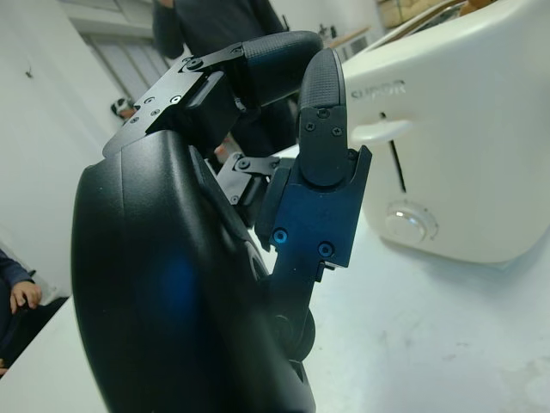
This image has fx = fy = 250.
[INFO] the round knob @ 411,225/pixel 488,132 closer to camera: pixel 488,132
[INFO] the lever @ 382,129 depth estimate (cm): 16
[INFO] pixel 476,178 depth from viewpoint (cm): 15
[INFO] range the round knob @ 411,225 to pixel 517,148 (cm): 8
